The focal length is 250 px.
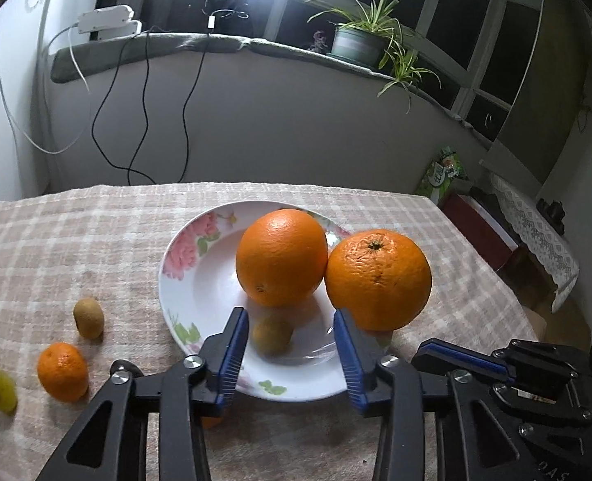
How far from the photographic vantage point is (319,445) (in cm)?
11.8

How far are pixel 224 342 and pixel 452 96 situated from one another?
2241mm

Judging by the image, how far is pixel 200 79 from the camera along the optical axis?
1.317 feet

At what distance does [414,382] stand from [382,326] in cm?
8.3

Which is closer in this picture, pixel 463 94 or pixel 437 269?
pixel 437 269

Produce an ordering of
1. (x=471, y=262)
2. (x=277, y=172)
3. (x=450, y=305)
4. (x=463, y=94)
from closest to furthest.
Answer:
(x=450, y=305) → (x=471, y=262) → (x=277, y=172) → (x=463, y=94)

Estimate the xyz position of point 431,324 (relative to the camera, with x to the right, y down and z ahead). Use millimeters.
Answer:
(139, 84, 219)

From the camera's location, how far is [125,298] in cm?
16.0

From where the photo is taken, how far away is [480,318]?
242mm

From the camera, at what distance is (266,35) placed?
92.4 centimetres

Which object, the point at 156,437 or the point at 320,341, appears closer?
the point at 156,437

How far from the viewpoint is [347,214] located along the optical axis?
1.067ft

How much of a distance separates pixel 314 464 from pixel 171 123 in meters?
0.57

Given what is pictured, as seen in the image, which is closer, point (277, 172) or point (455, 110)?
point (277, 172)

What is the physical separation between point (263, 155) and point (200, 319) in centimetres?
51.4

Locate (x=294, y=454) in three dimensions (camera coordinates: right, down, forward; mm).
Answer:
(0, 128, 111)

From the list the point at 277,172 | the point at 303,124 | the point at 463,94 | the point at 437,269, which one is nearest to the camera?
the point at 437,269

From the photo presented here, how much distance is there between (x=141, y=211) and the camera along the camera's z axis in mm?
232

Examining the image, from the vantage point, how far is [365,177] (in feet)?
2.51

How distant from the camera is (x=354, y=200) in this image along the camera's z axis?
1.178ft

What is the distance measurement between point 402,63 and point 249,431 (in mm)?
635

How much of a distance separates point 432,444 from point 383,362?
14.6cm

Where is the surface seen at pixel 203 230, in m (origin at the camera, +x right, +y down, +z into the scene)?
(-0.076, -0.009, 0.197)
